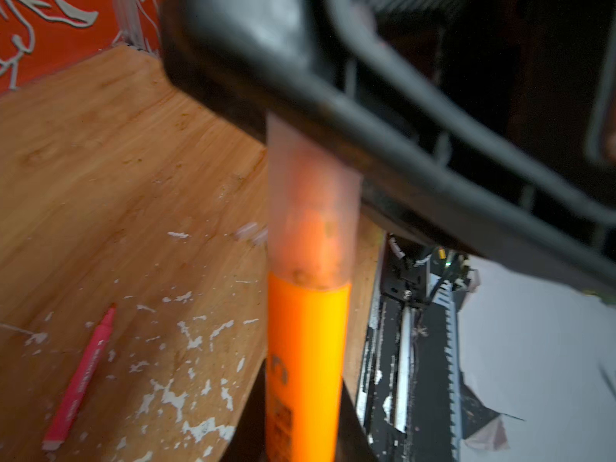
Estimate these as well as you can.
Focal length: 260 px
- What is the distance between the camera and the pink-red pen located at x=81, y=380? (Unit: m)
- 0.248 m
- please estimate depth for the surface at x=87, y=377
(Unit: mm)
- 252 mm
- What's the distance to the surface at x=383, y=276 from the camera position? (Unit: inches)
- 16.2 in
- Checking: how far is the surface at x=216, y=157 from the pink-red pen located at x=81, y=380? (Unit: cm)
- 34.9 cm
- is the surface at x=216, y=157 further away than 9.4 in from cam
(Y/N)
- Y
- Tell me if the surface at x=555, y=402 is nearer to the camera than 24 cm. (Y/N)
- N
